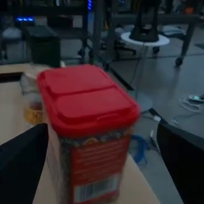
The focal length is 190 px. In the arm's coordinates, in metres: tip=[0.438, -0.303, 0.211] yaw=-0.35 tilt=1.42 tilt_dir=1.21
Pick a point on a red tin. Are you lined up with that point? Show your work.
Red tin: pixel (86, 127)
Where the gripper would land if it went straight down: (103, 131)
Error right in the image ≈ -0.011 m
Error up in the image ≈ -0.016 m (as if seen from straight overhead; perspective puts the point's pixel above the landing spot)
Image right, in the arm's axes = (cos(yaw), sin(yaw)) = (cos(-0.35), sin(-0.35)) = (0.939, -0.343)
Image up, in the arm's axes = (-sin(yaw), cos(yaw)) = (0.343, 0.939)
Move = error right × image right + error up × image up = -0.011 × (0.939, -0.343) + (-0.016) × (0.343, 0.939) = (-0.016, -0.011) m
Goal = tip + move = (0.438, -0.303) + (-0.016, -0.011) = (0.422, -0.314) m
Distance to move = √((-0.016)² + (-0.011)²) = 0.019 m
Lined up (within 0.02 m)? 0.019 < 0.02, so yes
